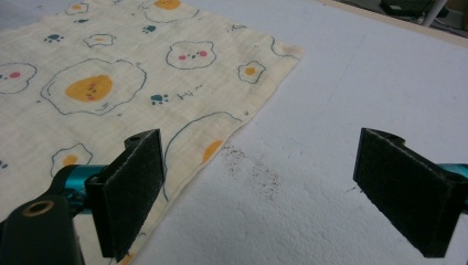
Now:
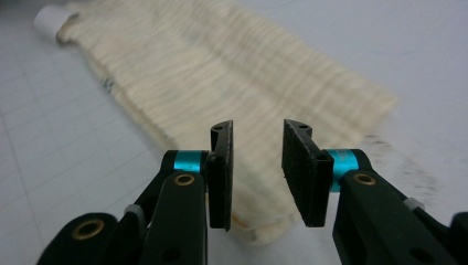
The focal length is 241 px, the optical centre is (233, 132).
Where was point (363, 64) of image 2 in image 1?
[224, 81]
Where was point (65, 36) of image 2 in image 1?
out of view
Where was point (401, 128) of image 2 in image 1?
[253, 135]
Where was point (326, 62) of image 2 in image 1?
[191, 84]
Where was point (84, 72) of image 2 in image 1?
out of view
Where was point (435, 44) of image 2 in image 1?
[284, 54]
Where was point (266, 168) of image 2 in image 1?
hidden
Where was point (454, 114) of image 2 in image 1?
[295, 113]
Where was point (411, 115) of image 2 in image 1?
[261, 121]
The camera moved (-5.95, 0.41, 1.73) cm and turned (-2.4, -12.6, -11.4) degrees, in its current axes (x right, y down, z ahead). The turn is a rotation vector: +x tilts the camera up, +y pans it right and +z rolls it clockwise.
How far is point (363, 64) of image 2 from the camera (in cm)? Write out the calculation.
In image 1: (224, 81)
Lens distortion: small
Without the rotation = (224, 81) rotated by (2.4, 12.6, 11.4) degrees = (289, 74)
Parallax in x = 289 - 363 = -74 px
Pixels from centre = 289 - 233 = 56 px
Depth = (focal length × move right - pixels from centre × move ahead) / parallax = (241 × (-5.95) - 56 × 1.73) / (-74) = (-1433.95 - 96.88) / (-74) = -1530.83 / (-74) = 20.7 cm
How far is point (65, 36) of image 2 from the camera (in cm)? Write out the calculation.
In image 1: out of view, so can't triangulate
Depth by eye ≈ 23.4 cm
